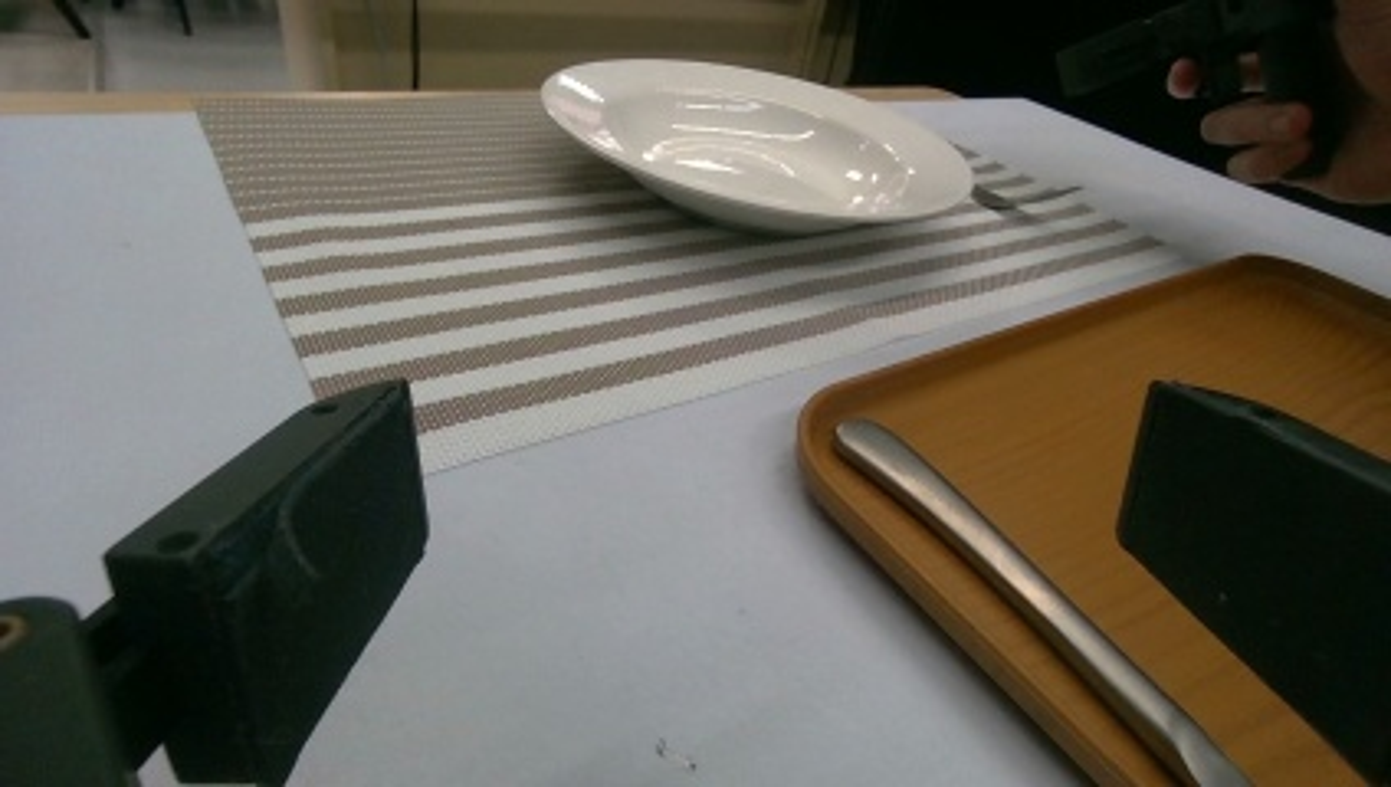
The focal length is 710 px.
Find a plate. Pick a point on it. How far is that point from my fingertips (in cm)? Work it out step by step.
Where the fingertips would meet: at (758, 406), depth ≈ 11.2 cm
Plate: at (775, 155), depth ≈ 40.2 cm
Ahead = object depth - fingertip depth = 40.2 - 11.2 = 29.0 cm
Right of the fingertips ≈ 3.6 cm
Down from the fingertips ≈ -13.7 cm
Straight-line distance = √(ahead² + right² + down²) = √(29.0² + 3.6² + (-13.7)²) = 32.3 cm
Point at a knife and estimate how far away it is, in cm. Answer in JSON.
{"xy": [871, 447], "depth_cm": 20.3}
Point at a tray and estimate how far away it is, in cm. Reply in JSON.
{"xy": [1015, 404], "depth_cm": 24.7}
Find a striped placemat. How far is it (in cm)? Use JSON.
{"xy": [480, 267], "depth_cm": 26.4}
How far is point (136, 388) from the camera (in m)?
0.19
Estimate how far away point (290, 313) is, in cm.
22.3
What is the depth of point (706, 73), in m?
0.42
